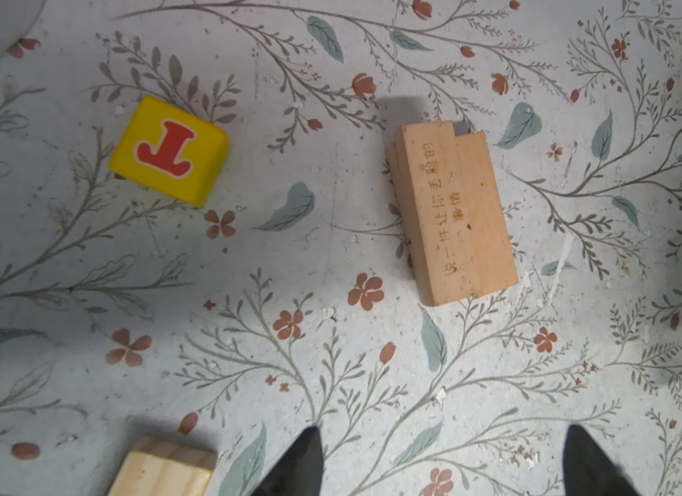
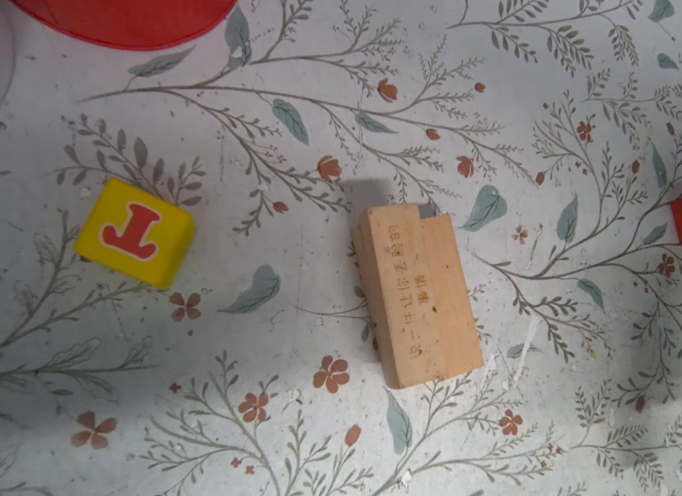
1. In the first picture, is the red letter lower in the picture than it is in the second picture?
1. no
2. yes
1
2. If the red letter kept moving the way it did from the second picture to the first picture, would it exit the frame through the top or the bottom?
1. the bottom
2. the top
2
